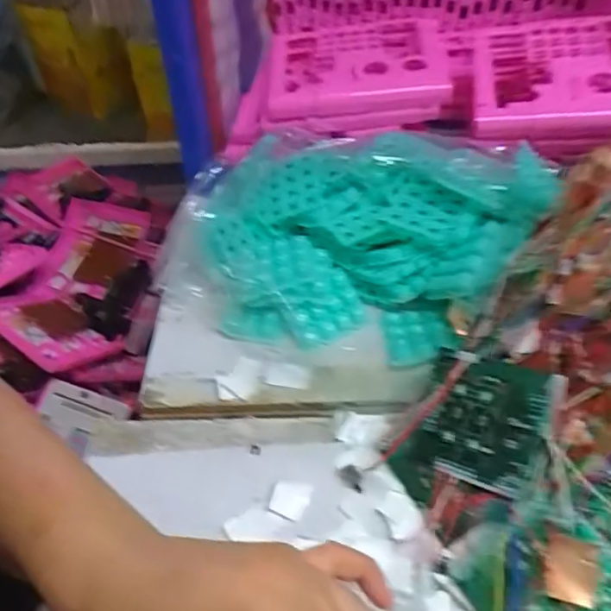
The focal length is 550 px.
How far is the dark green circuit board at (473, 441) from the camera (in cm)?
32.3
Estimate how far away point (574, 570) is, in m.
0.274
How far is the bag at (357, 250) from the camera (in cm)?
42.1
